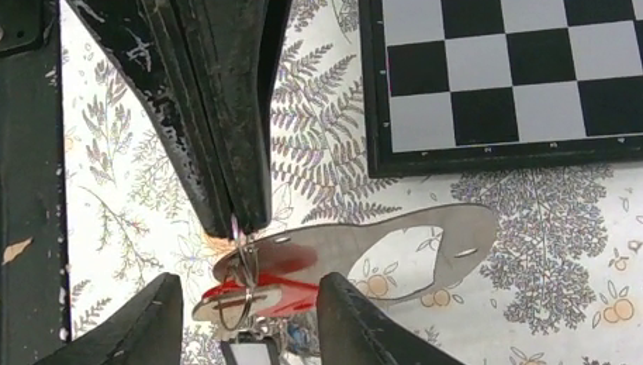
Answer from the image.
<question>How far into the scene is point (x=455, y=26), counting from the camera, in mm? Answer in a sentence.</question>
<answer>The camera is 393 mm from point (x=455, y=26).</answer>
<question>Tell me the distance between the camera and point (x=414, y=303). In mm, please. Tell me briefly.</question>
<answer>Roughly 359 mm.</answer>
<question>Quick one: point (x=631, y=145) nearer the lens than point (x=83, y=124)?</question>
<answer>yep</answer>
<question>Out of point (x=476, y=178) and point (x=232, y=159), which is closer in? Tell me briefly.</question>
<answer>Point (x=232, y=159), by the look of it.</answer>
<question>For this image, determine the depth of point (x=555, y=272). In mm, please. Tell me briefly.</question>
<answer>Close to 358 mm.</answer>
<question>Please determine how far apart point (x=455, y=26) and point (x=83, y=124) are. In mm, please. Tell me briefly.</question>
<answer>roughly 259 mm</answer>
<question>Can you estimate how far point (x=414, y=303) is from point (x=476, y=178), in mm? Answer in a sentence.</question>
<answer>They're about 85 mm apart.</answer>
